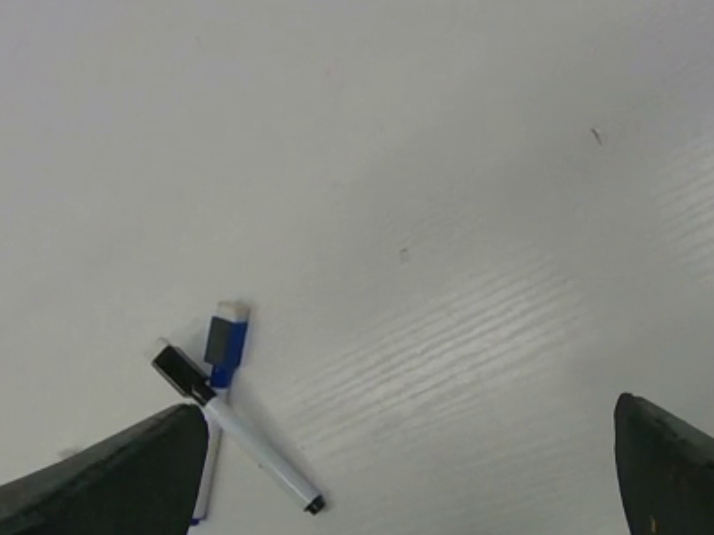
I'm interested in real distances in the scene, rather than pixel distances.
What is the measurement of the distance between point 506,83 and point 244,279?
0.490 ft

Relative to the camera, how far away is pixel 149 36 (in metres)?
0.379

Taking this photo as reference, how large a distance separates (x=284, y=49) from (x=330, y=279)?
0.356 feet

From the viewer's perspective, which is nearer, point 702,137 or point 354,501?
point 702,137

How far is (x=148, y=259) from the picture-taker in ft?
1.224

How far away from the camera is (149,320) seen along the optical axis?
14.59 inches

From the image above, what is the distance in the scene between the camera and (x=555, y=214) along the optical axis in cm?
27.2

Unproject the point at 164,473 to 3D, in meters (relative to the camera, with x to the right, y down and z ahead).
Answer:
(-0.034, 0.037, 0.128)

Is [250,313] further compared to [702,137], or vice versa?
[250,313]

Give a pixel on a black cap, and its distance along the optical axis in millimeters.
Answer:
(182, 367), 338 millimeters

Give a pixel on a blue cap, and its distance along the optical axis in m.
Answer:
(225,343), 0.333 m

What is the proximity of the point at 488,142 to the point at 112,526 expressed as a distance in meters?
0.219

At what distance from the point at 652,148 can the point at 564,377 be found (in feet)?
0.302

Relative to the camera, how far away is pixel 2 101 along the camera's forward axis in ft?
1.418

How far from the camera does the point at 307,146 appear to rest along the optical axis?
32.9cm

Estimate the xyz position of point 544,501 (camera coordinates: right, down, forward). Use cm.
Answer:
(7.4, 9.2, 26.7)

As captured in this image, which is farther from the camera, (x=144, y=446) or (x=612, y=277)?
(x=612, y=277)

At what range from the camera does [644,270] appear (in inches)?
9.99

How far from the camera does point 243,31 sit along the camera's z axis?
0.350m
